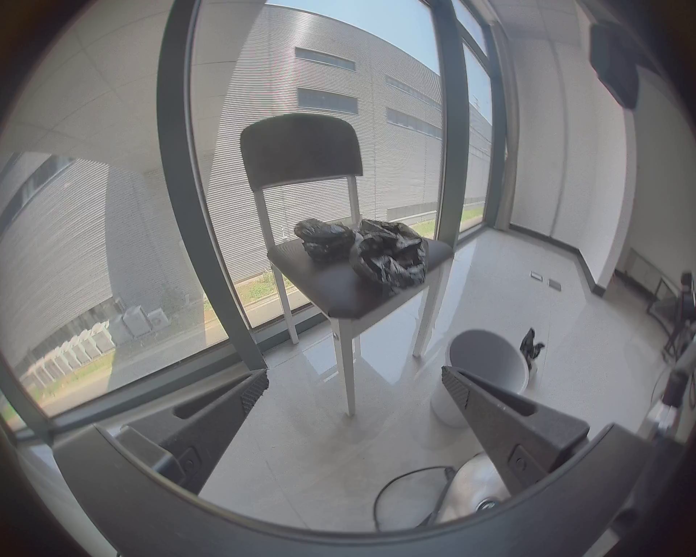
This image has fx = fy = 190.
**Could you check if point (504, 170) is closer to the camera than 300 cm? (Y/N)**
Y.

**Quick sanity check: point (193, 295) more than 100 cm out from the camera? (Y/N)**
N.

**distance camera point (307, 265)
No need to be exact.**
It's 37 cm away.

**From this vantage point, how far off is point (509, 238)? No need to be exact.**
I'd say 186 cm.

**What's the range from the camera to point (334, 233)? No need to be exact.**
Roughly 36 cm from the viewpoint.

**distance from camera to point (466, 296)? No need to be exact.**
96 cm, roughly.

